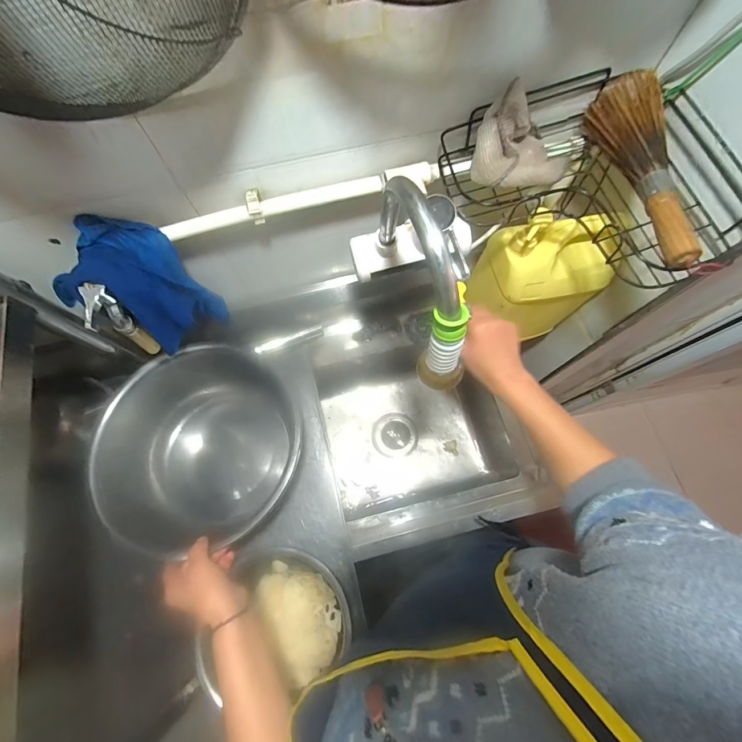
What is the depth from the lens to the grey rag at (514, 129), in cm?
42.3
